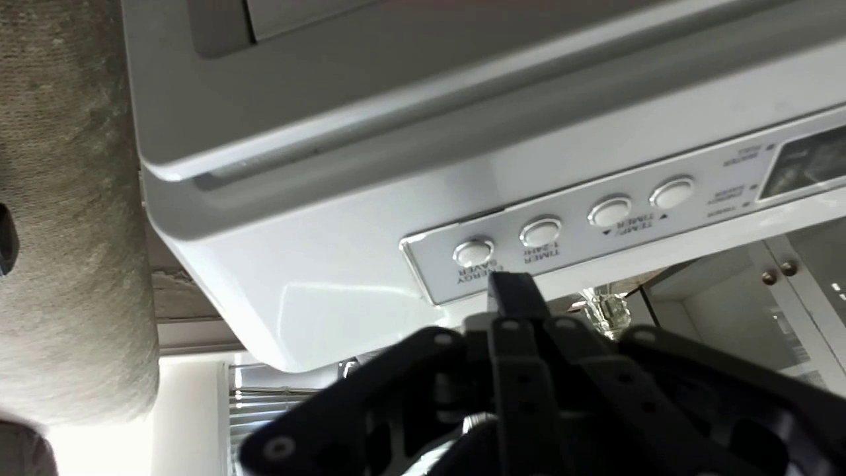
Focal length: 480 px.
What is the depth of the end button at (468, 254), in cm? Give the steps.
Actual span ≈ 1.4 cm
Endpoints: (454, 258), (492, 248)
Apparent span = √((492 - 454)² + (258 - 248)²) = 39 px
Depth = focal length · actual span / apparent span = 480 · 1.4 / 39 = 17.2 cm
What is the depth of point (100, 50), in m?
0.282
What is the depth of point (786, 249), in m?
1.202
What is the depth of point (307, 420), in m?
0.092
